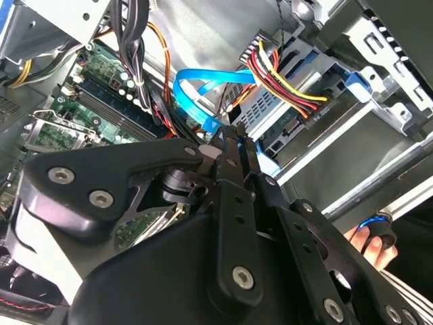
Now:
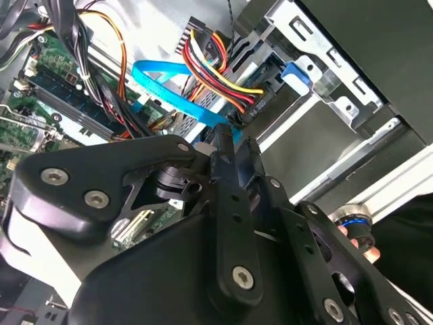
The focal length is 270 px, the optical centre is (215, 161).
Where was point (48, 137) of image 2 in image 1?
[87, 140]
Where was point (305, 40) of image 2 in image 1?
[376, 53]
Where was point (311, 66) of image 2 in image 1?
[373, 76]
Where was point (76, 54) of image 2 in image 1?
[133, 62]
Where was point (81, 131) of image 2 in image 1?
[119, 134]
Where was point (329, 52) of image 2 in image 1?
[395, 64]
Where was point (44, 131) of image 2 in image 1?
[85, 134]
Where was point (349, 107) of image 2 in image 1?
[403, 112]
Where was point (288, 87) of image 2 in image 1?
[348, 94]
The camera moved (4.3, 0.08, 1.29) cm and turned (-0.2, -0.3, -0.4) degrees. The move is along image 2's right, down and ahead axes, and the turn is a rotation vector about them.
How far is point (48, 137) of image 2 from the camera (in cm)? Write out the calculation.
Same point in image 1: (87, 140)
Lens distortion: small
Without the rotation = (87, 140) rotated by (0.2, 0.3, 0.4) degrees = (89, 138)
Disparity in x = 89 - 48 = 41 px
Pixels from centre = 89 - 215 = -126 px
Depth = (focal length * move right - pixels from centre * move ahead) / disparity = (270 * 4.3 - (-126) * 1.29) / 41 = (1161 - (-162.54)) / 41 = 1323.54 / 41 = 32.3 cm
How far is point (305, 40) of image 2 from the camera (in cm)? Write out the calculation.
Same point in image 1: (376, 53)
Lens distortion: small
Without the rotation = (376, 53) rotated by (0.2, 0.3, 0.4) degrees = (379, 53)
Disparity in x = 379 - 305 = 74 px
Pixels from centre = 379 - 215 = 164 px
Depth = (focal length * move right - pixels from centre * move ahead) / disparity = (270 * 4.3 - 164 * 1.29) / 74 = (1161 - 211.56) / 74 = 949.44 / 74 = 12.8 cm
